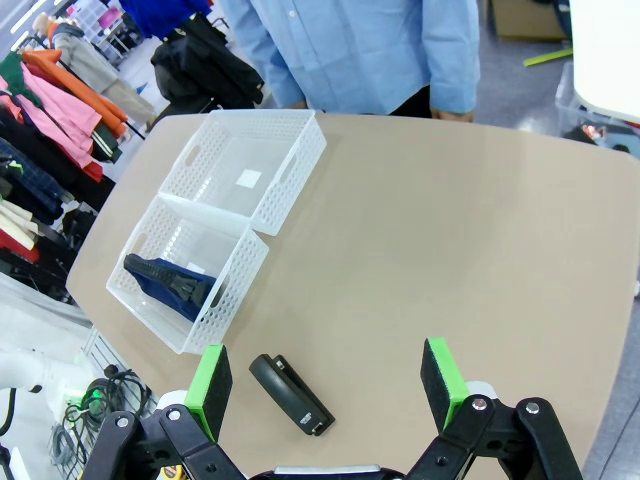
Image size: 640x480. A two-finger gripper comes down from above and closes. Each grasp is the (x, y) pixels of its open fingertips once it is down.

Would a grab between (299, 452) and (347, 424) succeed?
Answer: No

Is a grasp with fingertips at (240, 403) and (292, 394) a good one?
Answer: No

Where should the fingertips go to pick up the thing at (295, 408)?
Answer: [[278, 416], [309, 373]]

